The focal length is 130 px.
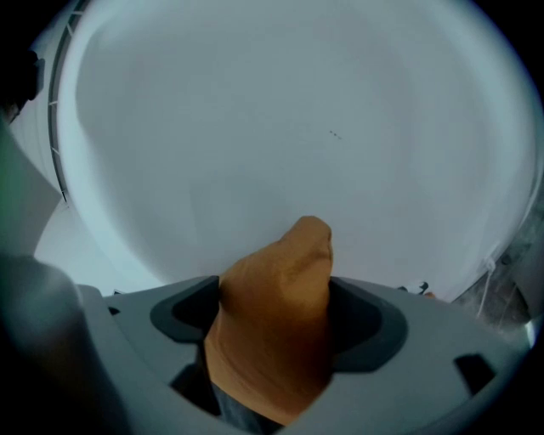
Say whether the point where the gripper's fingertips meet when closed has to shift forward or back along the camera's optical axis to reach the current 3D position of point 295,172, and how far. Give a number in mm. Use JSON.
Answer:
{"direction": "back", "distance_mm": 23}

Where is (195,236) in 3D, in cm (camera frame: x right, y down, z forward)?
(-8.8, 2.4, 13.5)

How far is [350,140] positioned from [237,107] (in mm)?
75

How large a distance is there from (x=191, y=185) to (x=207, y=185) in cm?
1.9

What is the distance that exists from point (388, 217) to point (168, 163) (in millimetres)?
193

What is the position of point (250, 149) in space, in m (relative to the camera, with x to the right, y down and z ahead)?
(-0.015, -0.045, 0.080)

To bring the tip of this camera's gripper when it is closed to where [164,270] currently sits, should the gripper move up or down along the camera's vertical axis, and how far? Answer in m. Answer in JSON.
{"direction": "down", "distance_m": 0.068}

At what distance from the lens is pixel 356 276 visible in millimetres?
111

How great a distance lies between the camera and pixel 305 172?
0.267ft

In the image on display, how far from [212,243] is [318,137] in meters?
0.138

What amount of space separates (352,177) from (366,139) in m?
0.027

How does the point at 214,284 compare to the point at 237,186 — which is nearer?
the point at 214,284

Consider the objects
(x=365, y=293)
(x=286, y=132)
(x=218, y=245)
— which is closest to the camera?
(x=365, y=293)

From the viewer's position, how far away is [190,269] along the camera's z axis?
0.179m

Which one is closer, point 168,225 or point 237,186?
point 237,186

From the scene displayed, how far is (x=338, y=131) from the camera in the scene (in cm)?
6.5

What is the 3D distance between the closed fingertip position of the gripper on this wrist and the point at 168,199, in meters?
0.127

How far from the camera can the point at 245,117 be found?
0.070 metres

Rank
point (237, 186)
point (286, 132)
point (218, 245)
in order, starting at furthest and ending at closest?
1. point (218, 245)
2. point (237, 186)
3. point (286, 132)

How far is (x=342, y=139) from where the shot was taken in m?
0.067

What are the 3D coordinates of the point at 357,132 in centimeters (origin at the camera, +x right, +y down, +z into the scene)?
(5.2, -5.2, 6.2)

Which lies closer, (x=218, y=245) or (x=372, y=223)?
(x=372, y=223)

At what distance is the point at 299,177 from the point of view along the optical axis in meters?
0.084

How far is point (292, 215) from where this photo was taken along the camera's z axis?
0.098 m

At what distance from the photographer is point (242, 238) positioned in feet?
0.392

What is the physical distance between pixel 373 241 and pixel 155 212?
0.788 ft

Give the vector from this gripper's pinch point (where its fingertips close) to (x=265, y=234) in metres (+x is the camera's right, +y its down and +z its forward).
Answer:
(0.001, -0.037, 0.005)
